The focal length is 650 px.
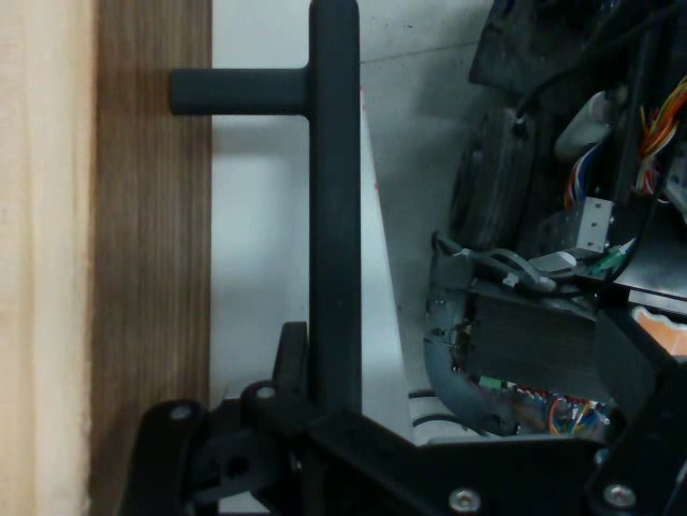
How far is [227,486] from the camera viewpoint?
124 mm

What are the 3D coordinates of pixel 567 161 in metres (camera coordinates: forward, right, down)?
(0.604, 0.206, -0.088)

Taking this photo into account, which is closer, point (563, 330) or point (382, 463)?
point (382, 463)

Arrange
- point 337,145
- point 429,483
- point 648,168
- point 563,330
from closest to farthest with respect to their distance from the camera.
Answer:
point 429,483 < point 337,145 < point 648,168 < point 563,330

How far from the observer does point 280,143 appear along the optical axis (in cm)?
25.0

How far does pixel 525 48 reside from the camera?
2.100ft

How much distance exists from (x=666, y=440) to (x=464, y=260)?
53.7 cm

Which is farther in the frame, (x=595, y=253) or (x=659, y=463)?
(x=595, y=253)

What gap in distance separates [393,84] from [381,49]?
0.142 ft

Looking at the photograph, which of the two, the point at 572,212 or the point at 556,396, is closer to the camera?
the point at 572,212

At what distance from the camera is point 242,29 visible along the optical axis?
0.837 feet

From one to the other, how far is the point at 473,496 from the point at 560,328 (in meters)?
0.537

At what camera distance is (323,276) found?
0.168m

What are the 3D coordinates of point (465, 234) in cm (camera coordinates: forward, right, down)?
(63.6, 11.9, -2.2)

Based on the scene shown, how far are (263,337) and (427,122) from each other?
55.2cm

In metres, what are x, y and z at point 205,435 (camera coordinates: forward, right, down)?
(0.130, -0.028, 0.036)

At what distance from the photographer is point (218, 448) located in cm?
12.6

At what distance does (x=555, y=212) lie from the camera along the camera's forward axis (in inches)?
23.94

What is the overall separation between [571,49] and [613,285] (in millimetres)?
247

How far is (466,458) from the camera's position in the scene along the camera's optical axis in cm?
11.2

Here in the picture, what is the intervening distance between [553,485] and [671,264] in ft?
1.494

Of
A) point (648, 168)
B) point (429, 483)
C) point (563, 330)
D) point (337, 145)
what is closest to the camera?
point (429, 483)

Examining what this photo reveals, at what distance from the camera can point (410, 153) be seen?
29.36 inches
